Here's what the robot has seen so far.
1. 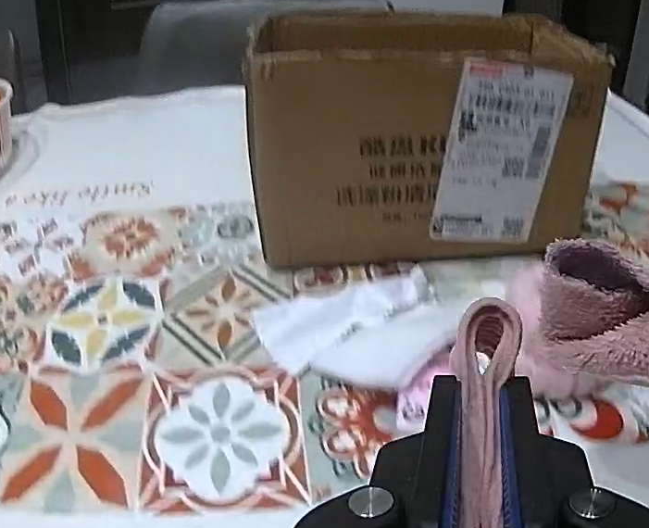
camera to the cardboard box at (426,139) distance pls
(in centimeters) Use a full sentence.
The z-distance from the camera to the cardboard box at (426,139) is 34.3 centimeters.
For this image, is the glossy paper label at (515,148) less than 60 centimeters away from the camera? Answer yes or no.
yes
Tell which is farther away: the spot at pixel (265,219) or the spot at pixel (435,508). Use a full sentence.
Of the spot at pixel (265,219) and the spot at pixel (435,508), the more remote from the camera is the spot at pixel (265,219).
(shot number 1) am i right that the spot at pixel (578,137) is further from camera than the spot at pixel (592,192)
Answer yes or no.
no
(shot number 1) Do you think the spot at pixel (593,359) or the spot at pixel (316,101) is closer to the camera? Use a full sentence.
Out of the spot at pixel (593,359) and the spot at pixel (316,101), closest to the camera is the spot at pixel (593,359).
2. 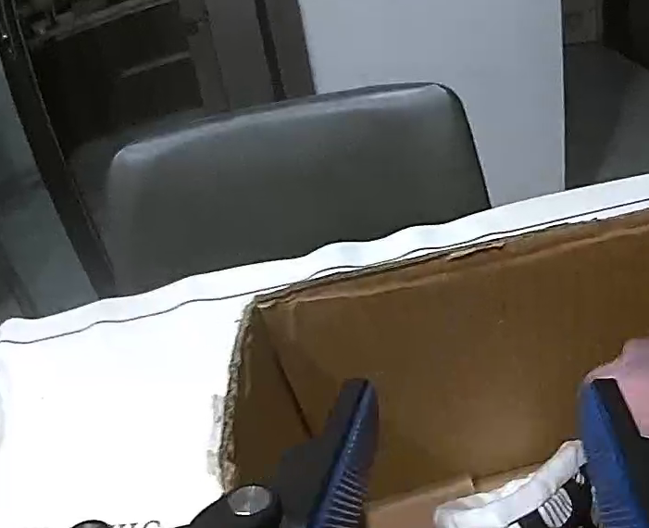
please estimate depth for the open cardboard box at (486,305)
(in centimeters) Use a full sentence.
In camera coordinates, the open cardboard box at (486,305) has a depth of 21.1 centimeters.
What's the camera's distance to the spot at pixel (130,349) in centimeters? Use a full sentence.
The camera sees the spot at pixel (130,349) at a depth of 45.8 centimeters.
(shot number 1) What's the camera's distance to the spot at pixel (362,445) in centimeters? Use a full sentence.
From the look of it, the spot at pixel (362,445) is 28.3 centimeters from the camera.
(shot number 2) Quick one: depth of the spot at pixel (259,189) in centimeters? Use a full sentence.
The camera is separated from the spot at pixel (259,189) by 52.3 centimeters.
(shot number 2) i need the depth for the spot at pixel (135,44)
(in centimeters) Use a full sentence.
The distance from the camera to the spot at pixel (135,44) comes out to 294.3 centimeters.
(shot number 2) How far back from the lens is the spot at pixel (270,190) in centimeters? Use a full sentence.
The depth of the spot at pixel (270,190) is 52.2 centimeters.
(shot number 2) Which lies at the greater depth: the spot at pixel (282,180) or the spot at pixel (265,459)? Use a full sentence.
From the camera's viewpoint, the farther of the spot at pixel (282,180) and the spot at pixel (265,459) is the spot at pixel (282,180).
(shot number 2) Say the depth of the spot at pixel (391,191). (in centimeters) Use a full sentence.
Looking through the camera, the spot at pixel (391,191) is about 50.7 centimeters away.
